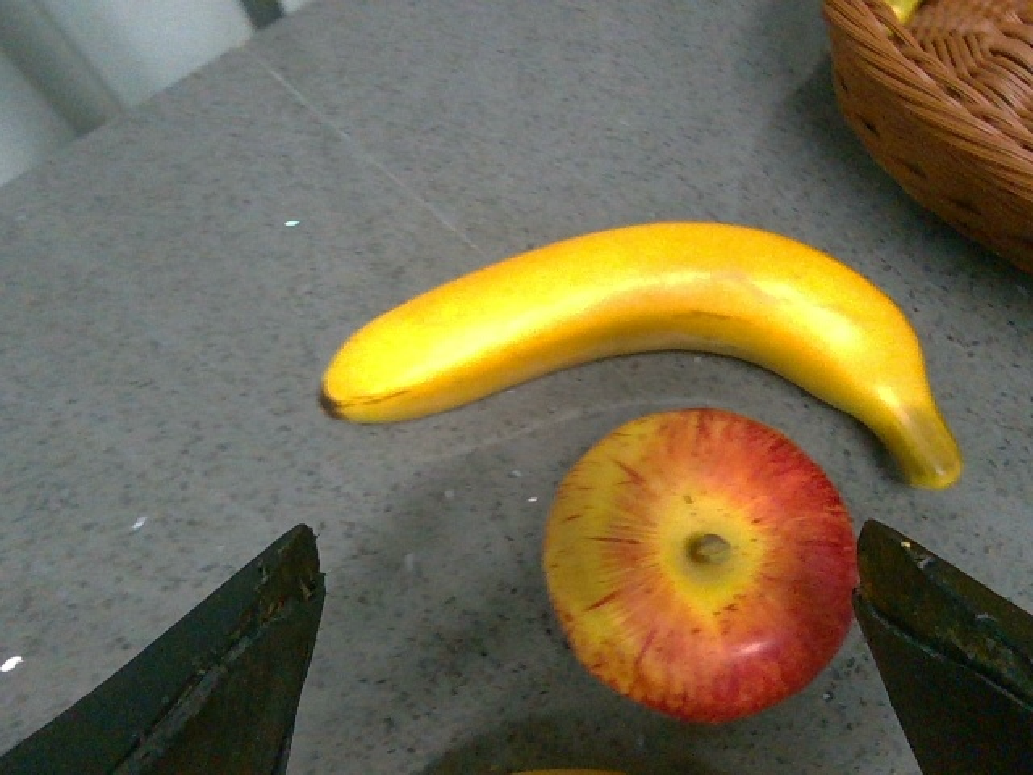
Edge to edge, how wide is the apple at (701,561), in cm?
6.6cm

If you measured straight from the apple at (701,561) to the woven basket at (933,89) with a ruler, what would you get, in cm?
16.2cm

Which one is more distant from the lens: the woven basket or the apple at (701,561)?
the woven basket

